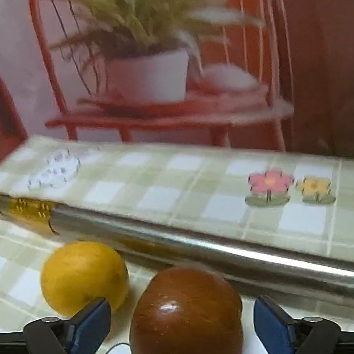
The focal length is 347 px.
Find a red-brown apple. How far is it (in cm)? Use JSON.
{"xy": [187, 324], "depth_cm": 15.7}
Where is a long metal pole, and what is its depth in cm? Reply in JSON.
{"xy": [290, 264], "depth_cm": 20.3}
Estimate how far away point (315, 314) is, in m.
0.203
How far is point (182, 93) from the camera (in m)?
0.522
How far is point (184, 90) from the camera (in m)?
0.518
